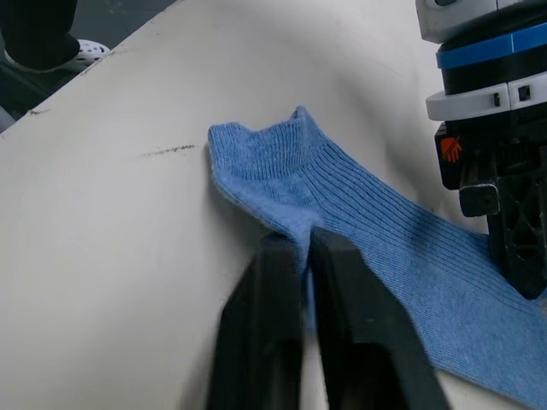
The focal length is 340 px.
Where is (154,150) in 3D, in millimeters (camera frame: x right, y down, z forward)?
(-41, -18, 115)

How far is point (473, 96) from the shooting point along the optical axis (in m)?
0.134

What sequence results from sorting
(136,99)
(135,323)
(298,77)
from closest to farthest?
1. (135,323)
2. (136,99)
3. (298,77)

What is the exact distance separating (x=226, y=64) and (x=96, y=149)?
0.074 metres

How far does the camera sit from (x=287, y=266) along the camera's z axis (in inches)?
2.85

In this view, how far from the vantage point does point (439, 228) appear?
0.155m

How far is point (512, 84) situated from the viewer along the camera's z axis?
126 mm

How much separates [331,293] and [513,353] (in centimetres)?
12.1

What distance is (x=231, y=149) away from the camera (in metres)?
0.121

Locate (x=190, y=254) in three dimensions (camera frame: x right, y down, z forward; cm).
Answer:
(-2.6, 1.6, 10.4)

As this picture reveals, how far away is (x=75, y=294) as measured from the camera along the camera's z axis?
8.8 centimetres

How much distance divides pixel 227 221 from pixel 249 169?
0.021 meters

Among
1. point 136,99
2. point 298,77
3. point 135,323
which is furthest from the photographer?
point 298,77

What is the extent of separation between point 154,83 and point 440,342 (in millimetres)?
148

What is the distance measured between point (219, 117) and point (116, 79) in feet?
0.130

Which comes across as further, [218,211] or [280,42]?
[280,42]

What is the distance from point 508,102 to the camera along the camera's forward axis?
0.128m

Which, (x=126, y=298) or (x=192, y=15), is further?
(x=192, y=15)

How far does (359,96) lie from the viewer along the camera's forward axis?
19.3 cm

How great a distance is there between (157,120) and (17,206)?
52mm

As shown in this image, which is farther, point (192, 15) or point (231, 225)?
point (192, 15)

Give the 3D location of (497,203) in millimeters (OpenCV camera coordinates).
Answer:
(89, 0, 132)

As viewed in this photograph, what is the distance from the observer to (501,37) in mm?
123
